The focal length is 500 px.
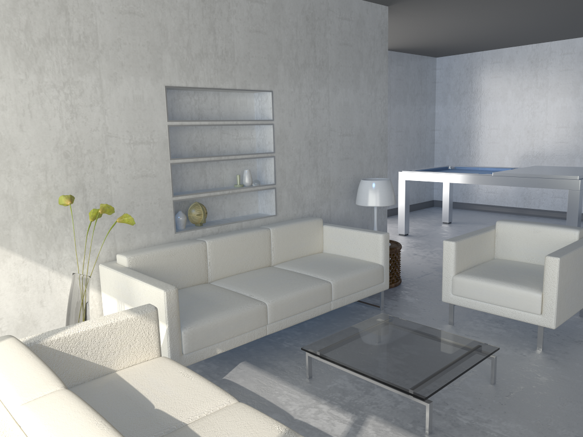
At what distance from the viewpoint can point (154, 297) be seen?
8.51ft

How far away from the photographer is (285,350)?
317 cm

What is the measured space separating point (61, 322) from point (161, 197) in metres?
0.98

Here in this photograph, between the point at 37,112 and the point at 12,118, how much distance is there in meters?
0.13

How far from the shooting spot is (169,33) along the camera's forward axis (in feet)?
10.8

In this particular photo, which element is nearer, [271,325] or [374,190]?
[271,325]

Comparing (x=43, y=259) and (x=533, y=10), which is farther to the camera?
(x=533, y=10)

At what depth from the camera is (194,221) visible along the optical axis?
3.67 meters

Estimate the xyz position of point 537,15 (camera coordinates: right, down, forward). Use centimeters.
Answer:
(261, -216, 537)

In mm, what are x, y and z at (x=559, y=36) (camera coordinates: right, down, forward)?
(3561, -2413, 6698)

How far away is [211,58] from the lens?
352 cm

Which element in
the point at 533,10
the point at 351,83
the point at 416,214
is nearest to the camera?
the point at 351,83

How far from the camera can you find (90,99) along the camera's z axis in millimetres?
2977

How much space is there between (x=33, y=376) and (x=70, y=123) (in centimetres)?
182

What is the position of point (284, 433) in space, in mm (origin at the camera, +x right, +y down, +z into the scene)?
(-22, 709, 1661)

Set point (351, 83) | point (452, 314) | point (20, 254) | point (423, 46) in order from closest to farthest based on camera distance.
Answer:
1. point (20, 254)
2. point (452, 314)
3. point (351, 83)
4. point (423, 46)

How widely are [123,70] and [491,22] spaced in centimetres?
435

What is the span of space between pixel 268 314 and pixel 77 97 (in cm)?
169

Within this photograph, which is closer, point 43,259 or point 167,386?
point 167,386

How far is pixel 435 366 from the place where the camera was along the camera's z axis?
2.50 metres

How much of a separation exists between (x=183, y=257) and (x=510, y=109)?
6.22m

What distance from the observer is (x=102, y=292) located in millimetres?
3104

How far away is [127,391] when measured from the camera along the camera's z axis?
76.7 inches
